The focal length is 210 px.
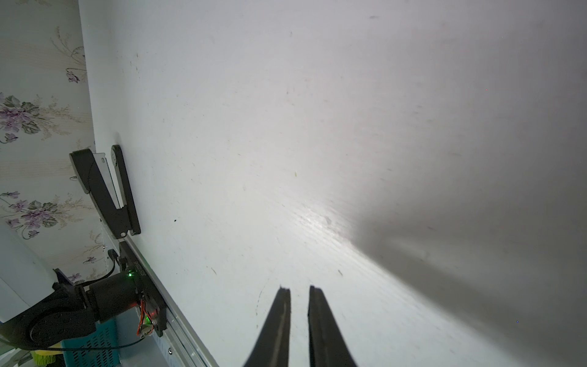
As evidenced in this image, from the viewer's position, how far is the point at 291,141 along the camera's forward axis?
0.129 m

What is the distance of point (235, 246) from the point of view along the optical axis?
183 mm

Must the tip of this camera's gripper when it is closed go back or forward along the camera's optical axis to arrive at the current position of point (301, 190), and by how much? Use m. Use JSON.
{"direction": "forward", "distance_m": 0.035}

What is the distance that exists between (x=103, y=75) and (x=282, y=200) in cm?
39.3

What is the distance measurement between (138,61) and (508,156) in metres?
0.336

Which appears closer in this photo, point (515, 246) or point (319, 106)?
point (515, 246)

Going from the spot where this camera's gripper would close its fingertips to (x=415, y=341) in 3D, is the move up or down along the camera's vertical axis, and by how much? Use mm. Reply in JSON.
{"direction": "down", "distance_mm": 24}

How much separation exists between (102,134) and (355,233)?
19.75 inches

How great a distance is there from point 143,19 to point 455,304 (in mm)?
341

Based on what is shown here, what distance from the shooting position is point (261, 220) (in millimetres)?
157

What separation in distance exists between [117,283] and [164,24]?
37.9 centimetres

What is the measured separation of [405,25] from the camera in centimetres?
8.5

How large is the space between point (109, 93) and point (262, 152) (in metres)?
0.341

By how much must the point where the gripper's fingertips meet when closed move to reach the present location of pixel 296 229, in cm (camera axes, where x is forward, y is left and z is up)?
(4.3, -0.1, 2.1)

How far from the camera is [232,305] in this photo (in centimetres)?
20.0

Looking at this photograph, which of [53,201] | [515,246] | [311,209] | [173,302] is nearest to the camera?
[515,246]

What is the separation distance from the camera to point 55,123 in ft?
1.497

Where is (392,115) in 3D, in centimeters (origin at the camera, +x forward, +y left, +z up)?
(9.3, -4.5, 2.8)

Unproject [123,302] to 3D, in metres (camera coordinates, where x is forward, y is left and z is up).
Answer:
(0.348, 0.288, -0.189)

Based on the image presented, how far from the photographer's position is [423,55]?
0.274ft

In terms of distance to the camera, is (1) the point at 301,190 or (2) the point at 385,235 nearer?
(2) the point at 385,235

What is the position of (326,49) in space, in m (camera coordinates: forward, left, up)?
(0.106, -0.017, 0.064)

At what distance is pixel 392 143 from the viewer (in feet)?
0.312

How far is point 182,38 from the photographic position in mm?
184

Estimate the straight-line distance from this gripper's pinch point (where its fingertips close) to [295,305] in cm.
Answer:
6.3

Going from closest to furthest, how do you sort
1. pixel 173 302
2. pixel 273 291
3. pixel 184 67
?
pixel 273 291, pixel 184 67, pixel 173 302
